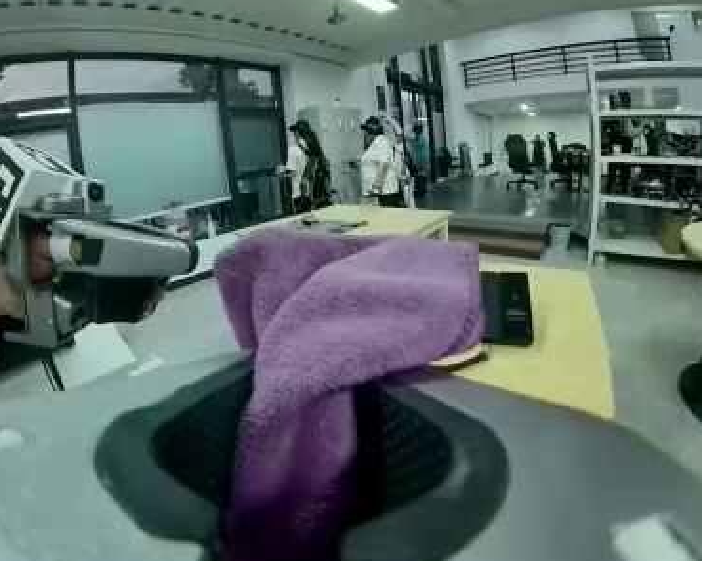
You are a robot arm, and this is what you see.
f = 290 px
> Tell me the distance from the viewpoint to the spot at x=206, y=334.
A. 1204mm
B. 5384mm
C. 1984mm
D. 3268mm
C.
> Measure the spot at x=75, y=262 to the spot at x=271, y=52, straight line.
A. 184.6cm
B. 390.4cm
B.
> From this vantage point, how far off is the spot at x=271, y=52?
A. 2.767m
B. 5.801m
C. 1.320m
A.
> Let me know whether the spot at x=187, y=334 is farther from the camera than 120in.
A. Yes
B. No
B.
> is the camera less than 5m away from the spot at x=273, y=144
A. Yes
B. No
A.
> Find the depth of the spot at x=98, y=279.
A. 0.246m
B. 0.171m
B.
